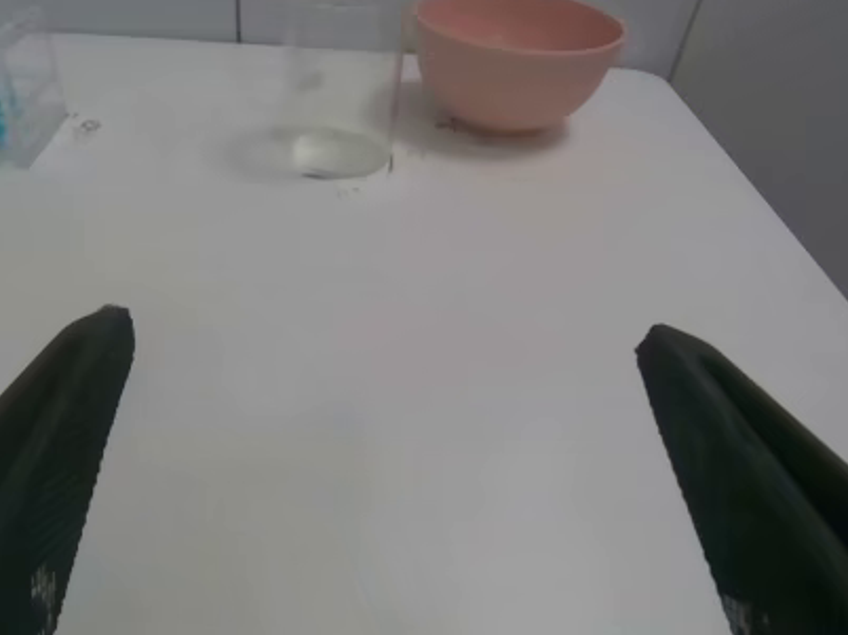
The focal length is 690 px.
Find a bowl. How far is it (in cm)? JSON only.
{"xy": [541, 30], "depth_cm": 53.4}
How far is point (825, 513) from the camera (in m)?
0.084
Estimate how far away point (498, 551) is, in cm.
25.0
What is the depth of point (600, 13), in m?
0.502
